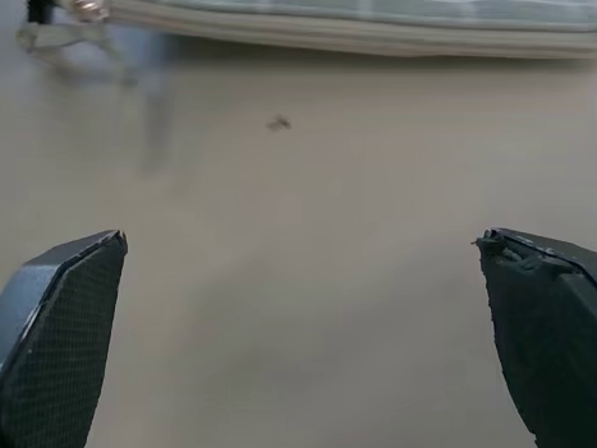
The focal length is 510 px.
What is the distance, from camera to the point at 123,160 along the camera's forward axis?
20.1 centimetres

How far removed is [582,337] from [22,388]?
0.073 meters

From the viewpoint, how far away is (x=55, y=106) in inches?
8.91

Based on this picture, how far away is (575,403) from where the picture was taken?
0.074 metres

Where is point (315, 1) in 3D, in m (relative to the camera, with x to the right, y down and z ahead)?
(0.007, -0.095, 0.213)

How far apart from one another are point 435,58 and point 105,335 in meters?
0.190

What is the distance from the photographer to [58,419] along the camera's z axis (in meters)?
0.067

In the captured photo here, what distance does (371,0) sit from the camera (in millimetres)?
216

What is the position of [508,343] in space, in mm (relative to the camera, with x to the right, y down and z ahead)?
(37, 21, 93)

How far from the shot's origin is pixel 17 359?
58 mm

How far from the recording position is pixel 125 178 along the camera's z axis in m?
0.195

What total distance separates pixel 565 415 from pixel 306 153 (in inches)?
5.33

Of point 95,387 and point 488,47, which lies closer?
point 95,387

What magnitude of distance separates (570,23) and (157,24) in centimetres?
17.1

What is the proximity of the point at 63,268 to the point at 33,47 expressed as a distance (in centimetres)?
19.6

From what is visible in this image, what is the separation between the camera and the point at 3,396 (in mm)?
55

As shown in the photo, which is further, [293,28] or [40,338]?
[293,28]

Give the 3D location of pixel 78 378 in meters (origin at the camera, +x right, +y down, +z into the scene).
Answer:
(-0.033, 0.023, 0.075)

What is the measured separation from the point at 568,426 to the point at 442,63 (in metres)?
0.178

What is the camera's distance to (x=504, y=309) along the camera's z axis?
95 mm
